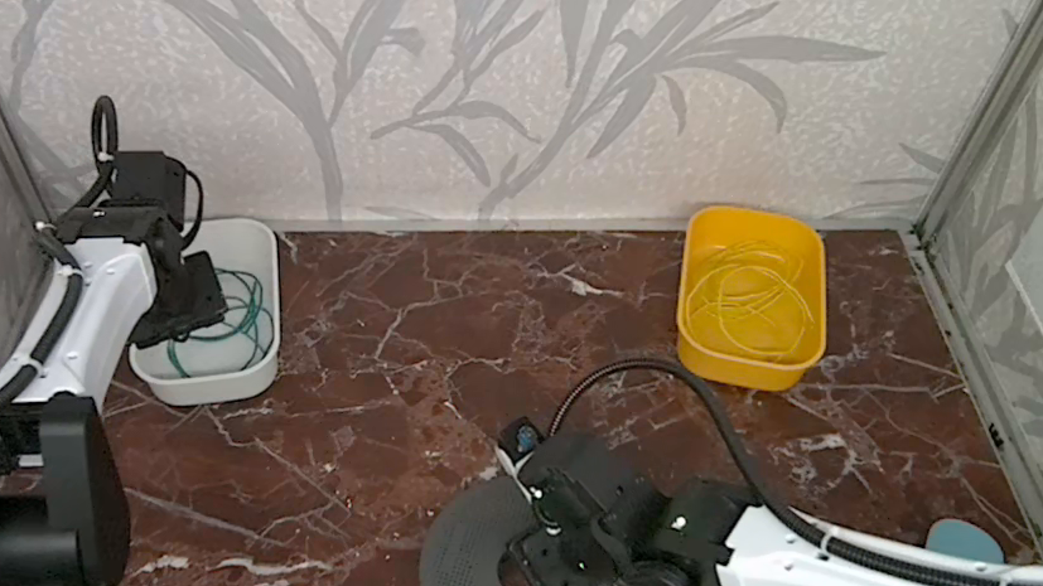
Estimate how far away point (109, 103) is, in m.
0.836
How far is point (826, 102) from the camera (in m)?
1.140
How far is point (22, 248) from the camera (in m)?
1.234
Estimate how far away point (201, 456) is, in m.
1.016
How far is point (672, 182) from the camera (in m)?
1.238
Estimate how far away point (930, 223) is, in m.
1.255
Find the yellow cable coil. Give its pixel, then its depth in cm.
(757, 298), 113.5 cm
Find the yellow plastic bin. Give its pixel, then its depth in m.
(751, 305), 1.134 m
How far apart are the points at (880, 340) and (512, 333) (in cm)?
44.7
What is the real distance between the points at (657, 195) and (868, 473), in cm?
45.1
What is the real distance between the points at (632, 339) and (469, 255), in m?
0.238
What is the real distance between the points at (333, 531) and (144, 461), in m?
0.229
